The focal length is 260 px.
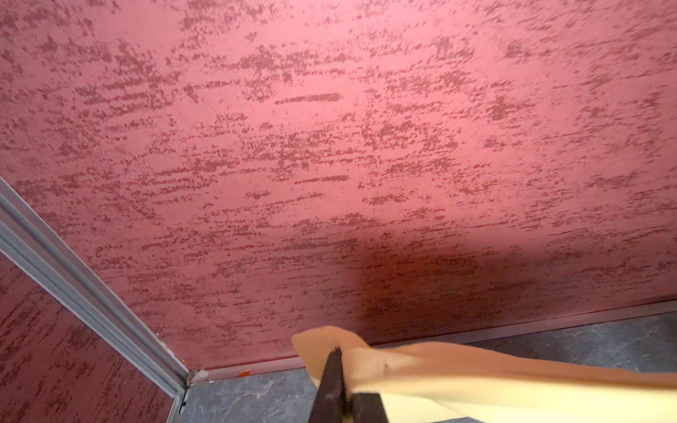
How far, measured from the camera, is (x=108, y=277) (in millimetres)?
398

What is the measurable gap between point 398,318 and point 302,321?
183 millimetres

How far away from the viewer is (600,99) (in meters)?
0.278

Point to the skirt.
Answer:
(503,387)

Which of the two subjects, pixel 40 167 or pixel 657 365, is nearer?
pixel 40 167

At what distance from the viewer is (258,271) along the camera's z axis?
0.403 m

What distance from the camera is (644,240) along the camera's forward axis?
42.1 cm

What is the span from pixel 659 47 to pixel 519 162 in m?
0.150

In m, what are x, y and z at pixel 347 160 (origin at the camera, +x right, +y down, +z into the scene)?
(0.011, -0.054, 0.303)

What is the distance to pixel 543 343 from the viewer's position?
1.639 feet

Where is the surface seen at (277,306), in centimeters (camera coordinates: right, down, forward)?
(-10.4, 15.3, 45.9)

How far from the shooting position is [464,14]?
22.7 centimetres

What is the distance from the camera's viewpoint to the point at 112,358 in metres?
0.436

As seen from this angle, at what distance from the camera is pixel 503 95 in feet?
0.881

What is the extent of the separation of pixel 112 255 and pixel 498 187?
52.5 cm

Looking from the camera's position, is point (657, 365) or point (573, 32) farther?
point (657, 365)

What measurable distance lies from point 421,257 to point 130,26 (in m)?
0.408

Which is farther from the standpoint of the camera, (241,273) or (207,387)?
(207,387)
